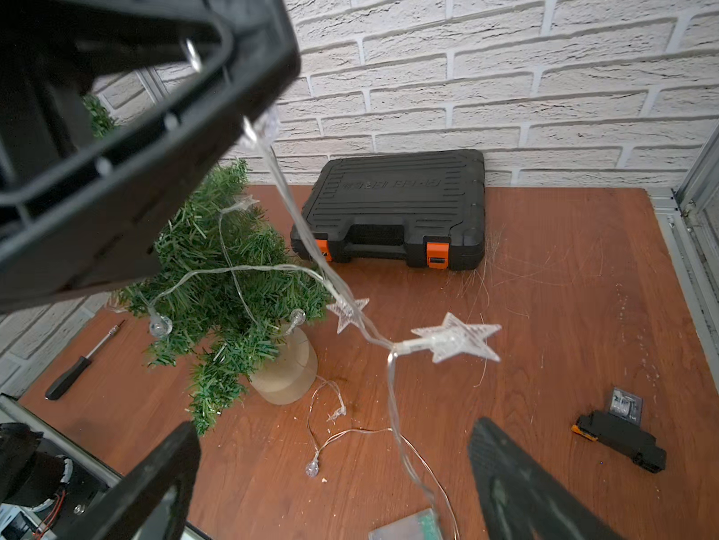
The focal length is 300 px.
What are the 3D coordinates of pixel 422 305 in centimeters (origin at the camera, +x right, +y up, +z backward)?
(10.5, -5.6, -53.1)

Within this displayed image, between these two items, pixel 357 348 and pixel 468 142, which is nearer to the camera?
pixel 357 348

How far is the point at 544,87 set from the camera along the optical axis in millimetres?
545

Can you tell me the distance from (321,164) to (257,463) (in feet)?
2.085

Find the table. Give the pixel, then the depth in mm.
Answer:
(574, 304), 488 mm

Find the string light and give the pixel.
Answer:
(457, 344)

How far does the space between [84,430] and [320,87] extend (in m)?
0.760

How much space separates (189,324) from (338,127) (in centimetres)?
57.8

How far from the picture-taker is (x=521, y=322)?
0.484 meters

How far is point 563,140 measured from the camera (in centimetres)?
59.5

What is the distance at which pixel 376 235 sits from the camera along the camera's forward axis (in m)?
0.578

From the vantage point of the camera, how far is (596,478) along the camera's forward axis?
0.358 m

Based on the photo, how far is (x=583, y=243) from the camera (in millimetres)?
554

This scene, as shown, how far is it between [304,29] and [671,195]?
0.744m

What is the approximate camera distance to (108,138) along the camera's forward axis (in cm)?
5.7

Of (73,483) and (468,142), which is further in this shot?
(468,142)

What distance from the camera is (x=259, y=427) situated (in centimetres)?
45.1

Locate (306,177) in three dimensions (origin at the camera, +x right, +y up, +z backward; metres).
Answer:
(-0.151, 0.243, -0.834)

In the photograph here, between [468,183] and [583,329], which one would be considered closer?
[583,329]
